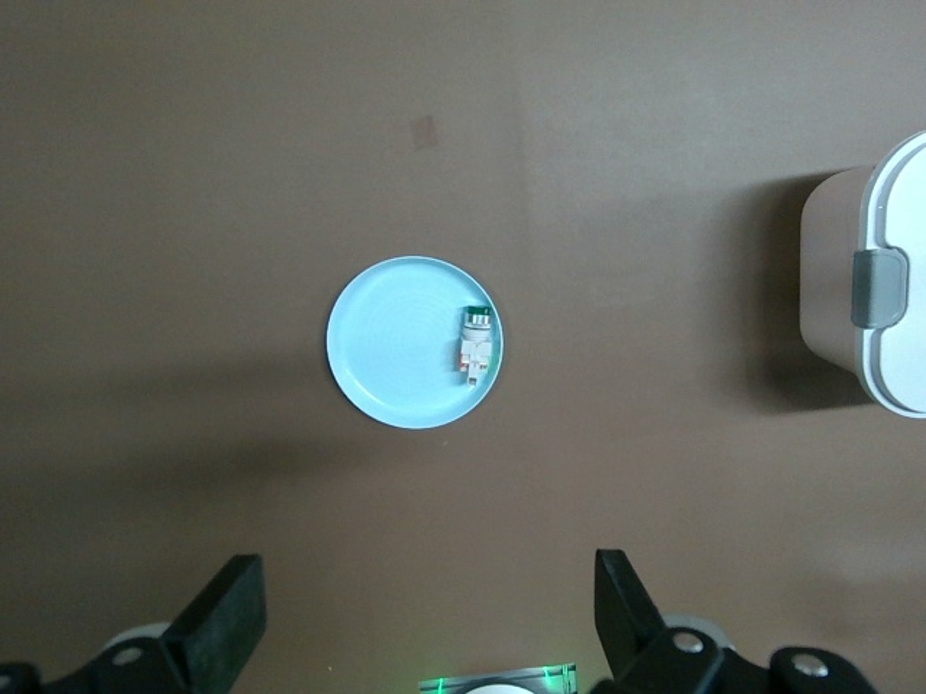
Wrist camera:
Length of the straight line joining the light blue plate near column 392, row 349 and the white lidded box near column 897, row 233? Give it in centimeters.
46.0 cm.
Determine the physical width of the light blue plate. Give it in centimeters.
18.5 cm.
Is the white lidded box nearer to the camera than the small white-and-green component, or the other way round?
The white lidded box.
